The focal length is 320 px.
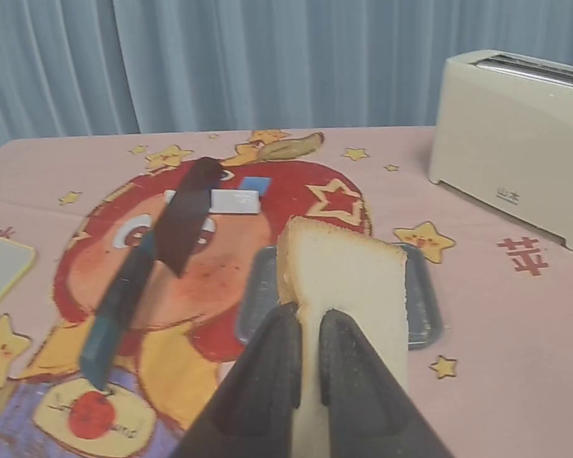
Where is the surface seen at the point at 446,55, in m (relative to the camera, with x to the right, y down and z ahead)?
(0.508, -0.529, 0.842)

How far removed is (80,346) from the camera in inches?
10.22

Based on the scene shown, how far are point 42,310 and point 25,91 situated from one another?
1442mm

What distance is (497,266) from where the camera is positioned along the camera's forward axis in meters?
0.28

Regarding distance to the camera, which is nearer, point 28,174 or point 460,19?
point 28,174

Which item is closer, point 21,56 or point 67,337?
point 67,337

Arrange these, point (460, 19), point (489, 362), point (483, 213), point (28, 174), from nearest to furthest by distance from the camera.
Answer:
point (489, 362) < point (483, 213) < point (28, 174) < point (460, 19)

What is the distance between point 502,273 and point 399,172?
19.8 cm

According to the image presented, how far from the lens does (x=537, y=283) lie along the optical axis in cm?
25.3

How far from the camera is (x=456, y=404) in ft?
0.65

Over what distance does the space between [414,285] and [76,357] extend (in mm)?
295

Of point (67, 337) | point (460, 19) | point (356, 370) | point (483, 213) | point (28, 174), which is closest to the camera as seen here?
point (356, 370)

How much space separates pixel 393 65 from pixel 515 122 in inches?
30.22

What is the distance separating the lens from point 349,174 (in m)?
0.43

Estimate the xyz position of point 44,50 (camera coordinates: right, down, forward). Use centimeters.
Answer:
(-101.5, -65.8, 101.4)

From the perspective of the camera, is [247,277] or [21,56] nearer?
[247,277]

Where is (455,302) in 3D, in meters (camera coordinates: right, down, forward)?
(0.141, 0.068, 0.260)

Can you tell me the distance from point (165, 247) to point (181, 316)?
2.43 inches

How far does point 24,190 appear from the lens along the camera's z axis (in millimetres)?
471

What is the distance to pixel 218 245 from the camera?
347 mm

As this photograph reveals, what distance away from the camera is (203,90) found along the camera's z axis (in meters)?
1.04

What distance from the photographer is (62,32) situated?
92.2 centimetres

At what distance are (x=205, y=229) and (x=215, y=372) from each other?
172 millimetres
